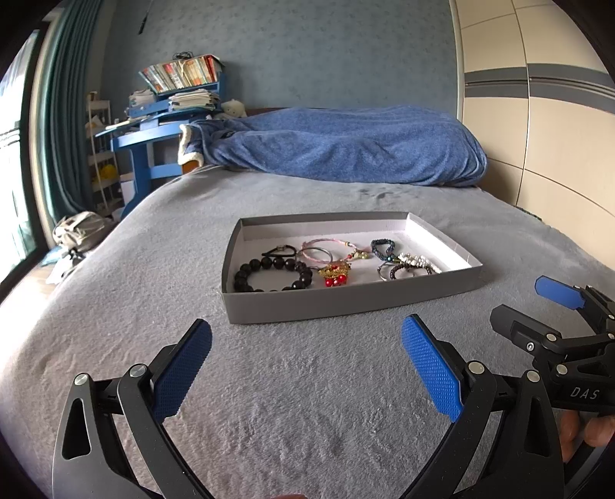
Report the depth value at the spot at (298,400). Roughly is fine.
6 in

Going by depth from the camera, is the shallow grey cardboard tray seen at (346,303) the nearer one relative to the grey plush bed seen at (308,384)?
nope

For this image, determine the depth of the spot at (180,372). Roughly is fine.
3 in

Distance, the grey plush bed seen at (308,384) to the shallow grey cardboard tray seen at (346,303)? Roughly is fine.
3 in

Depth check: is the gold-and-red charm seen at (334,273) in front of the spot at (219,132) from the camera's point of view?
yep

